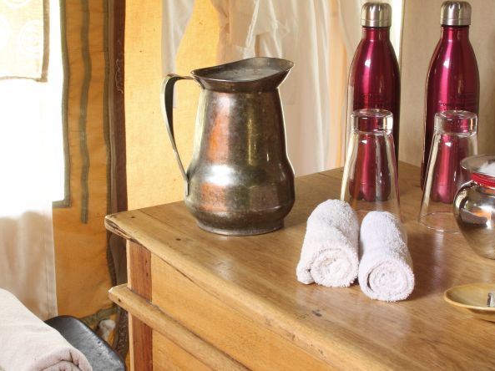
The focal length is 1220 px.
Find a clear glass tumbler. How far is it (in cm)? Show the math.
Pixel: (447, 167)
Opposite edges: (434, 230), (460, 110)
Apparent size = √((460 - 434)² + (230 - 110)²) = 123 px
True size ≈ 14.7 cm
Depth = focal length × true size / apparent size = 1220 × 14.7 / 123 = 145.8 cm
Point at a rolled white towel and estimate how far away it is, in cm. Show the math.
Pixel: (330, 246)
Opposite edges: (324, 285), (336, 200)
Apparent size = √((336 - 324)² + (285 - 200)²) = 86 px
True size ≈ 9.1 cm
Depth = focal length × true size / apparent size = 1220 × 9.1 / 86 = 129.1 cm
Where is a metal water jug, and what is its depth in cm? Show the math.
Pixel: (236, 148)
Opposite edges: (234, 63), (239, 235)
Apparent size = √((239 - 234)² + (235 - 63)²) = 172 px
True size ≈ 19.7 cm
Depth = focal length × true size / apparent size = 1220 × 19.7 / 172 = 139.7 cm
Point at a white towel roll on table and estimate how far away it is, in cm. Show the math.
Pixel: (384, 258)
Opposite edges: (378, 211), (390, 301)
Apparent size = √((390 - 378)² + (301 - 211)²) = 91 px
True size ≈ 9.3 cm
Depth = focal length × true size / apparent size = 1220 × 9.3 / 91 = 124.7 cm
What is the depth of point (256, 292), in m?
1.281
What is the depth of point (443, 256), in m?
1.366
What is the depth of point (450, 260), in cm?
135.7
